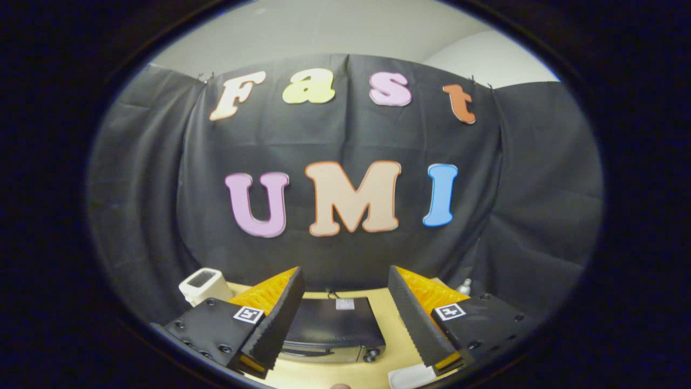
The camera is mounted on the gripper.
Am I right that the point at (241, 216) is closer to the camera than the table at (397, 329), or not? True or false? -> false
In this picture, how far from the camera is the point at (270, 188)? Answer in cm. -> 64.5 centimeters
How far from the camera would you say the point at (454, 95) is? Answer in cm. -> 68.0 centimeters
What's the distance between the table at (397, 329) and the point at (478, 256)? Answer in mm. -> 758 millimeters
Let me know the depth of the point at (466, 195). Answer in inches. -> 29.3 inches
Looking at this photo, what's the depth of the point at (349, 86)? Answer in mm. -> 632 millimeters
